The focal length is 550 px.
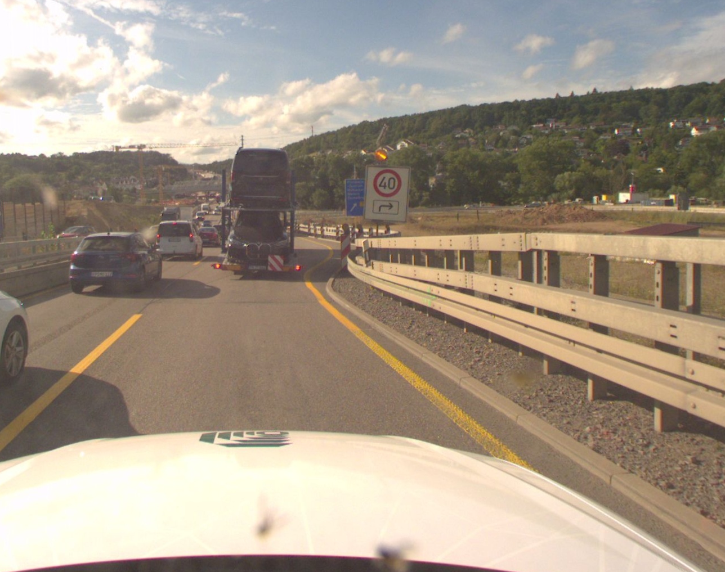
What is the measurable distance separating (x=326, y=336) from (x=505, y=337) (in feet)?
8.99

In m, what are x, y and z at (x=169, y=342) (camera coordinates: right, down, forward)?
(-2.61, 0.77, 7.11)

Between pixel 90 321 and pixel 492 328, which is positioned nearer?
pixel 492 328

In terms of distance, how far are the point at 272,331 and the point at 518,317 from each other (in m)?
3.73

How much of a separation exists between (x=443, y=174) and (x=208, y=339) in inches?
415

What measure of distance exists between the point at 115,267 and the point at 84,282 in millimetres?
759

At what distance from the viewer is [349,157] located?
16054 millimetres

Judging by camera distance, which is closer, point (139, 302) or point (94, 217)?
point (139, 302)

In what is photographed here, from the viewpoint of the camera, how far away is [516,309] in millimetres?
6276

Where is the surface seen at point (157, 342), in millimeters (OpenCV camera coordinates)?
(-2768, 787, 7093)

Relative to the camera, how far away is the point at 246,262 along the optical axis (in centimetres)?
1676

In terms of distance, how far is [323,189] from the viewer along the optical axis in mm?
16258

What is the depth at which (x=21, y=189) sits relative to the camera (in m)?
53.3

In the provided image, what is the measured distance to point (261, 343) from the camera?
7097 mm

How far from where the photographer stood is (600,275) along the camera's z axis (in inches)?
193

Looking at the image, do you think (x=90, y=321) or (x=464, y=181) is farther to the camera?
(x=464, y=181)

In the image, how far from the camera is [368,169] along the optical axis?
16187 mm

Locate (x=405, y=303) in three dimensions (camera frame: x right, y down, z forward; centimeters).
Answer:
(68, 30, 1021)

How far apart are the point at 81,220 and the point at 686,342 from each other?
74.6 metres

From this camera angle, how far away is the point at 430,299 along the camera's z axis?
7.73 meters

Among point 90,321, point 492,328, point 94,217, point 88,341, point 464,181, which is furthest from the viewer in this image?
point 94,217

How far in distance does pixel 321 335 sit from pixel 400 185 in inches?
359

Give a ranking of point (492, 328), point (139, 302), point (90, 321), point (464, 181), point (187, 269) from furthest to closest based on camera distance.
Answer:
point (187, 269), point (464, 181), point (139, 302), point (90, 321), point (492, 328)
